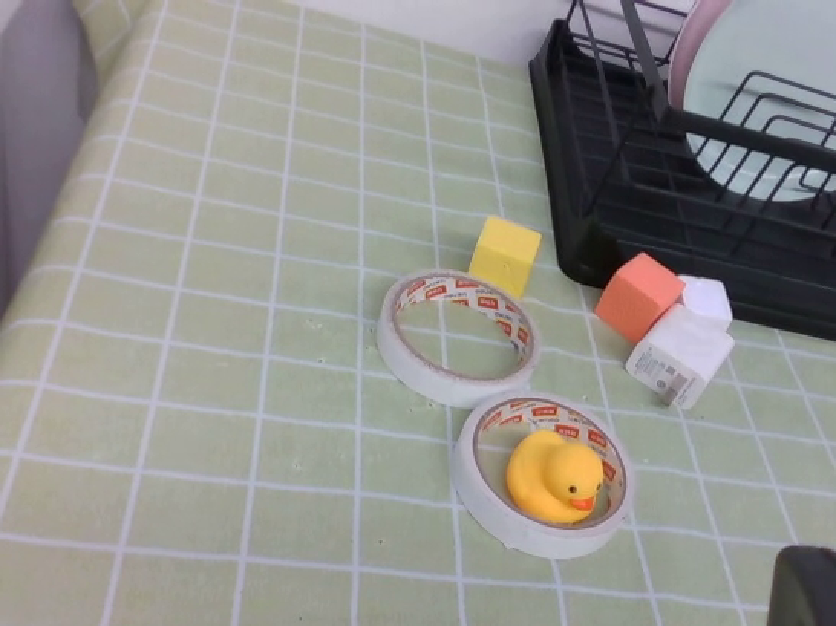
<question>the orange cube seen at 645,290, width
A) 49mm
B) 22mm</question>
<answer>A) 49mm</answer>
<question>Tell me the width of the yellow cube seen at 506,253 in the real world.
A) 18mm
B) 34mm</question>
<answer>B) 34mm</answer>
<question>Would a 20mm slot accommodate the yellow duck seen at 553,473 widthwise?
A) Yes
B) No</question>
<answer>B) No</answer>
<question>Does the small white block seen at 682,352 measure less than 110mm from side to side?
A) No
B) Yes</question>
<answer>B) Yes</answer>
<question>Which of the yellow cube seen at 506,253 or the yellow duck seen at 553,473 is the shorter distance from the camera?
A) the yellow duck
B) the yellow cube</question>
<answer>A) the yellow duck</answer>
